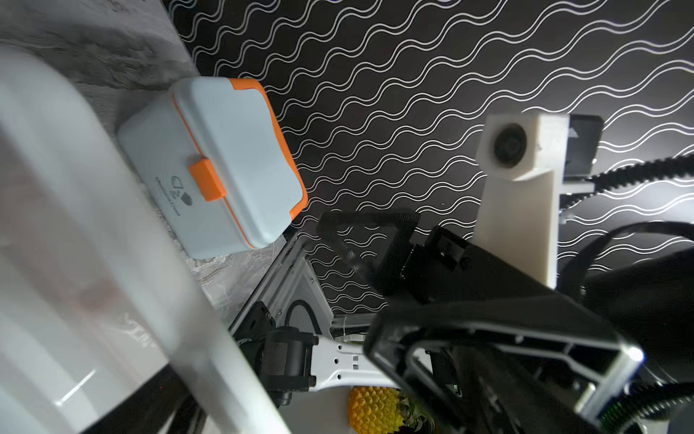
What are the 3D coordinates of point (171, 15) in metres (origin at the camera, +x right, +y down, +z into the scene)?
(-0.344, -0.361, 0.487)

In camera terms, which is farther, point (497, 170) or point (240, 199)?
point (240, 199)

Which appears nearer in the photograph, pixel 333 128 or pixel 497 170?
pixel 497 170

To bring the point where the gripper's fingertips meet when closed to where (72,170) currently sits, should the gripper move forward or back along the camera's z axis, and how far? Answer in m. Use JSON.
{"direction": "back", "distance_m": 0.028}

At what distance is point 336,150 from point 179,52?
0.331 metres

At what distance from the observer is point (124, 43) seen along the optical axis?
356mm

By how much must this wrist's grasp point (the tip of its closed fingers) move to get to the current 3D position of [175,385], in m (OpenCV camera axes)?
(-0.047, -0.003, -0.027)

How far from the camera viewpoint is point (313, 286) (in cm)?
67.5

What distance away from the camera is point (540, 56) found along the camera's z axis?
367 mm

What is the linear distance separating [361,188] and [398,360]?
1.497 feet

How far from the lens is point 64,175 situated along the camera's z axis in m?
0.065

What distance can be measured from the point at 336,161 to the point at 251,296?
1.010 feet

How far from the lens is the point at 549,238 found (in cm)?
14.2

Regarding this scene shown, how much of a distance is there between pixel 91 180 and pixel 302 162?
48.6cm

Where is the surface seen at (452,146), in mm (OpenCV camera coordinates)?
(206, -105, 452)

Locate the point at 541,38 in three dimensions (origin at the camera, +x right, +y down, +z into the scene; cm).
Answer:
(29.5, -23.3, 35.8)

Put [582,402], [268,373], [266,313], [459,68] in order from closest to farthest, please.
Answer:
[582,402] < [268,373] < [459,68] < [266,313]

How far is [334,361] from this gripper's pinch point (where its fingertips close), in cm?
30.1

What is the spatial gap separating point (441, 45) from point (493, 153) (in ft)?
1.047

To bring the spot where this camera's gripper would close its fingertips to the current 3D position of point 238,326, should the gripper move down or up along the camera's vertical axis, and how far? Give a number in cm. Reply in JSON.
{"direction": "down", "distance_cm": 14.6}

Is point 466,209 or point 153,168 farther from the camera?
point 466,209

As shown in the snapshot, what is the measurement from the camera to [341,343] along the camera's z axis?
0.357 m

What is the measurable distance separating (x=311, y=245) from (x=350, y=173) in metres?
0.224

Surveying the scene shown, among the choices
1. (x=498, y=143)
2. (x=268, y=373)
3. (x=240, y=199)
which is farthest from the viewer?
(x=268, y=373)

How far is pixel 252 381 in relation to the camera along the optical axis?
7.9 centimetres

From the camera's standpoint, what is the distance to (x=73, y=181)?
0.067 metres

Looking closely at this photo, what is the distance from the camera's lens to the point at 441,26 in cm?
38.5
